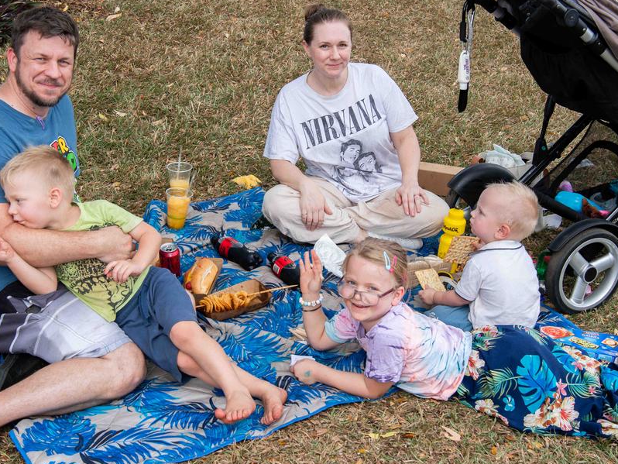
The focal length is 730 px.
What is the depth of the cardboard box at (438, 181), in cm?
530.9
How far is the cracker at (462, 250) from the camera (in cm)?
432.8
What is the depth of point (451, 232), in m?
4.594
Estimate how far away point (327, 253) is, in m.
4.426
